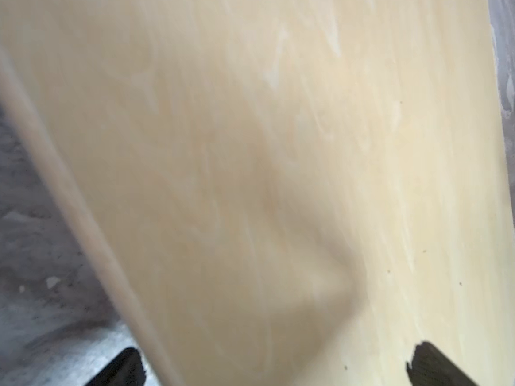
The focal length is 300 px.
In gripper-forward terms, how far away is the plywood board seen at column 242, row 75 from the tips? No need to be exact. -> Close to 24 millimeters.
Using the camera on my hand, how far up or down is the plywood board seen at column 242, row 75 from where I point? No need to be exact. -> 77 millimeters up in the wrist view.
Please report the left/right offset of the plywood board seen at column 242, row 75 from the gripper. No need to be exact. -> 10 millimeters left.
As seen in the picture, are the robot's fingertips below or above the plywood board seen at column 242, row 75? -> In the picture, the robot's fingertips are below the plywood board seen at column 242, row 75.
